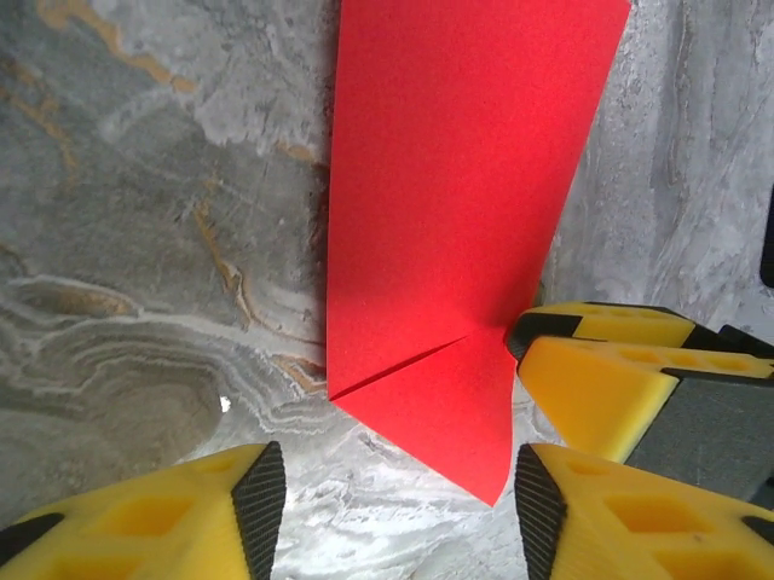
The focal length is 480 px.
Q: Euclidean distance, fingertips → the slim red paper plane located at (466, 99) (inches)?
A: approx. 3.3 inches
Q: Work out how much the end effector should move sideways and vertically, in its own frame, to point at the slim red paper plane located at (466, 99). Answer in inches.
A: right: 0.6 inches / up: 2.5 inches
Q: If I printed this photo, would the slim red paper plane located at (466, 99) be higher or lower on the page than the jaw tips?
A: higher
